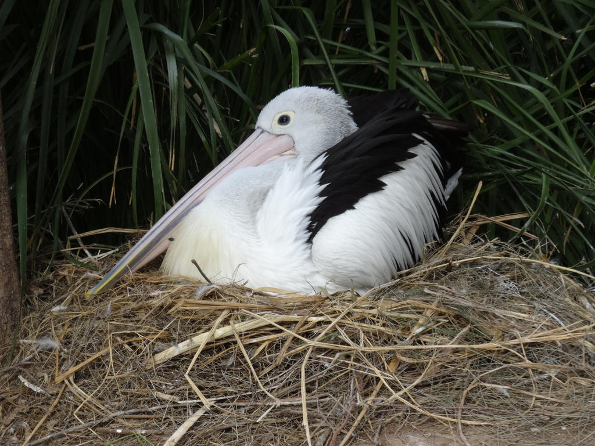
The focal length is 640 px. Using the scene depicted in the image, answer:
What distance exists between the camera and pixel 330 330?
2199 millimetres

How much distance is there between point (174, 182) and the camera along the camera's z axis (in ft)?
9.36

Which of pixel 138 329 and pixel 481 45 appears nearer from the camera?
pixel 138 329

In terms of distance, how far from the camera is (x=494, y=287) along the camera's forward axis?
2.54m

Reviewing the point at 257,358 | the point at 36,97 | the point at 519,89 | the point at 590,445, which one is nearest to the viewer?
the point at 590,445

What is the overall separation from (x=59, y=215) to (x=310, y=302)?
1139 millimetres

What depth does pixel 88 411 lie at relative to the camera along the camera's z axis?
206 centimetres

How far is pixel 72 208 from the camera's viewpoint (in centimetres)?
306

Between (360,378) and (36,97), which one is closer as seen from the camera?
(360,378)

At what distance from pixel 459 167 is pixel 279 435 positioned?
1679 millimetres

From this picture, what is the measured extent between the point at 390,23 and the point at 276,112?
754 mm

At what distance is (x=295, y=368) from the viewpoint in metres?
2.10

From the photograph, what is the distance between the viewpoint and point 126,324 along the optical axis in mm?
2299

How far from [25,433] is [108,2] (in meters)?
1.58

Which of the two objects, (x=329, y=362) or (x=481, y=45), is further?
(x=481, y=45)

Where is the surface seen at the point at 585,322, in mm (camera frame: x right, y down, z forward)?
(1069, 370, 2365)

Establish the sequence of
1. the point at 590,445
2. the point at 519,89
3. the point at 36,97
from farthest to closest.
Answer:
the point at 519,89, the point at 36,97, the point at 590,445

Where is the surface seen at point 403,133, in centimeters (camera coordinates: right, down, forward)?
(44, -37, 265)

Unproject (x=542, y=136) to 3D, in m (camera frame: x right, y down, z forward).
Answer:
(1.16, -0.41, 3.03)

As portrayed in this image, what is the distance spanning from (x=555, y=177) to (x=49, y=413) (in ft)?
7.26

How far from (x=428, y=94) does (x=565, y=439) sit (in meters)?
1.74

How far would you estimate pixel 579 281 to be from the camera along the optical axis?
286cm

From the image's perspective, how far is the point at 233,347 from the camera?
219cm
